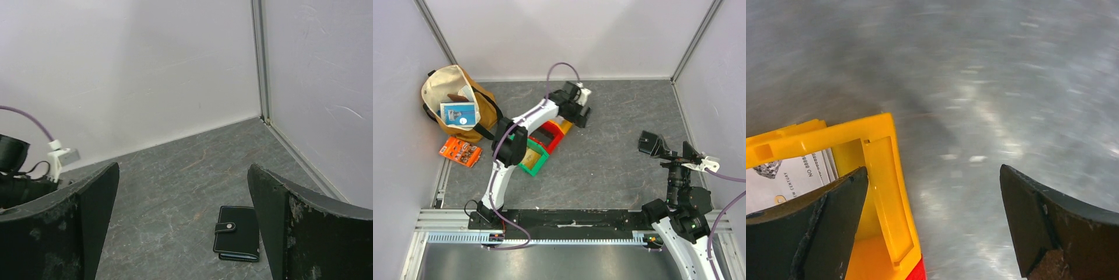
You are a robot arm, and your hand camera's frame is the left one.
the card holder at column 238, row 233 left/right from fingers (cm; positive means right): +10.0
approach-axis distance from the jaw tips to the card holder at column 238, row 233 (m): 0.052
